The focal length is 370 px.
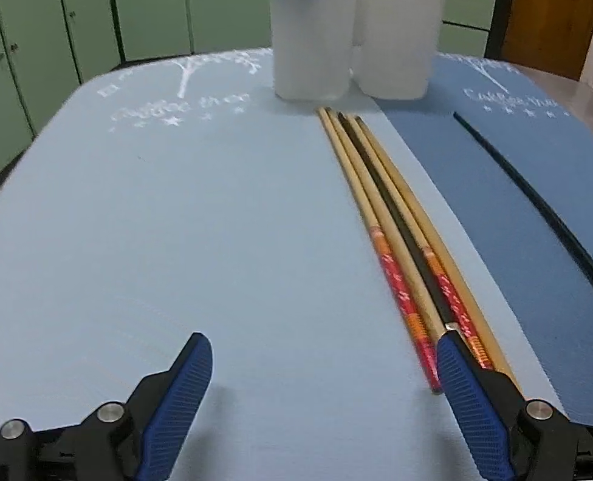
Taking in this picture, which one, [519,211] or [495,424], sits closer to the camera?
[495,424]

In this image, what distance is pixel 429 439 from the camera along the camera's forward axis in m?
0.12

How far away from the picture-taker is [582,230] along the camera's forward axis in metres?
0.19

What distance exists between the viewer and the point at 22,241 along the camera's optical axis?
19.3cm

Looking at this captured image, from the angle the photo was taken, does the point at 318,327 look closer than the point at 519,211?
Yes

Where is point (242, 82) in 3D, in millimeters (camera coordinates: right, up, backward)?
(-54, 151, -333)

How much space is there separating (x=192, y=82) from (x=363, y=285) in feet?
0.93

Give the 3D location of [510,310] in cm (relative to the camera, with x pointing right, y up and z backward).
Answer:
(10.0, -3.4, -15.4)

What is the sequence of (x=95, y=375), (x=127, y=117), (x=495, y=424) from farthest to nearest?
1. (x=127, y=117)
2. (x=95, y=375)
3. (x=495, y=424)

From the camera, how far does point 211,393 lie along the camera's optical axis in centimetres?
13.3

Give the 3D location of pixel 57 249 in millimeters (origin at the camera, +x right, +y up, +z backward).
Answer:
(-141, -6, -187)

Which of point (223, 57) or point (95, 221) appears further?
point (223, 57)

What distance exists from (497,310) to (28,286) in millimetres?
244

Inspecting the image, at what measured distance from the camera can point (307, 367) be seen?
0.14m

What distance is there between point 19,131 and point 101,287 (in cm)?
150.9

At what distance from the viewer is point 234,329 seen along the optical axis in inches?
6.02

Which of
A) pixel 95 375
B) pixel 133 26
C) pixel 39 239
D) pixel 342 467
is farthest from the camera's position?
pixel 133 26

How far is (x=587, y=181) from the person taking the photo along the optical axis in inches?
9.05

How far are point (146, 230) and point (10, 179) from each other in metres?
0.17

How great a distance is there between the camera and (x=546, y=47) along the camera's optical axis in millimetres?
1879

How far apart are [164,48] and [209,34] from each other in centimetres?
28.6

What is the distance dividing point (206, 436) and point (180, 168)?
171 millimetres

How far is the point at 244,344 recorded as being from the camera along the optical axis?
148 millimetres
